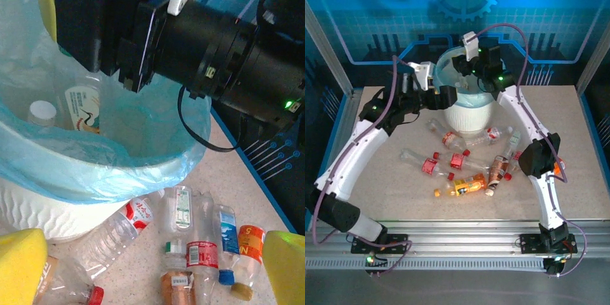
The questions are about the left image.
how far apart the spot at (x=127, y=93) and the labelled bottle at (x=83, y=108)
4.8 inches
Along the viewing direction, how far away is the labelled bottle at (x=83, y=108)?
9.9 inches
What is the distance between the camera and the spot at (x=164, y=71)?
7.1 inches
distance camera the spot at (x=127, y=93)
14.2 inches
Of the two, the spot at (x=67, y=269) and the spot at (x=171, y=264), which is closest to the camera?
the spot at (x=67, y=269)
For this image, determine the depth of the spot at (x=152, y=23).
5.5 inches
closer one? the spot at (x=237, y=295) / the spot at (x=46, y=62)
the spot at (x=46, y=62)
